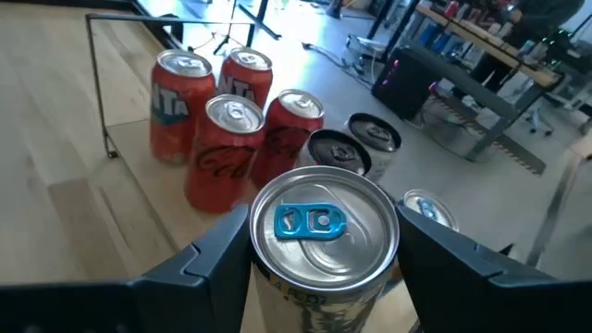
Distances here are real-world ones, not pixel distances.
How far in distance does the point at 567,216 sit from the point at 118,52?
3.604 meters

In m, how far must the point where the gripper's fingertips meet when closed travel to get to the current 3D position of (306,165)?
0.118

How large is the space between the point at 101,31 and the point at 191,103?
461 millimetres

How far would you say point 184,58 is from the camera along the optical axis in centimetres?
31.3

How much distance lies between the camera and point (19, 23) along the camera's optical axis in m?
0.527

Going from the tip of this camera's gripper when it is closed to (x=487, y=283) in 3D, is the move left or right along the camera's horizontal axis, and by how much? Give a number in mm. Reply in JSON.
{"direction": "right", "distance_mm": 26}

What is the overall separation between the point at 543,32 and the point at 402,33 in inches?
53.61

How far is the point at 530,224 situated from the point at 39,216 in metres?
3.046

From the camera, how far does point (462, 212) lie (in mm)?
2199

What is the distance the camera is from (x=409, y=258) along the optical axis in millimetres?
88

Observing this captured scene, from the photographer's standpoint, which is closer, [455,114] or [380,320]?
[380,320]

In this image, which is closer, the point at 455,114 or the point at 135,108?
the point at 135,108

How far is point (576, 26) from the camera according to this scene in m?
2.711

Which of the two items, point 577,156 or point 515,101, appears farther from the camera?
point 577,156

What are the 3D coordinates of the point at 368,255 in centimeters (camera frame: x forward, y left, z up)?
(9.4, -2.1, -2.8)

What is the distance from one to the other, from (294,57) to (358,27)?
2.147 m

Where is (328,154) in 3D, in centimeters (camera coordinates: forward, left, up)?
(22.9, -2.1, 0.9)

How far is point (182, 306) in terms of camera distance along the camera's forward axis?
0.161 feet

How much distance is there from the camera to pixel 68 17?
0.596 meters

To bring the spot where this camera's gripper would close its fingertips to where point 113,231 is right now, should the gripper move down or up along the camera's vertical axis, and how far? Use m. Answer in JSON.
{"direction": "down", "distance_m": 0.054}

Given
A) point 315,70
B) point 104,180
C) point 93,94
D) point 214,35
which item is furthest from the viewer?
point 315,70

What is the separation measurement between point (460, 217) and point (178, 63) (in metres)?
2.279

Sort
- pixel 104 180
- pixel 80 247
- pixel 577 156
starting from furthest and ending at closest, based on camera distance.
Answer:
1. pixel 577 156
2. pixel 104 180
3. pixel 80 247

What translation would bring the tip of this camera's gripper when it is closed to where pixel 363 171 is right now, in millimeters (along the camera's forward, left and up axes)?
(124, -38, 15)

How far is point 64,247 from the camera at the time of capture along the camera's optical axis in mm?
305

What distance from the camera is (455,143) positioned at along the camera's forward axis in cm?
293.3

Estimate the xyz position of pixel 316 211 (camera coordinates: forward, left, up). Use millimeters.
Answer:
(104, -5, -15)
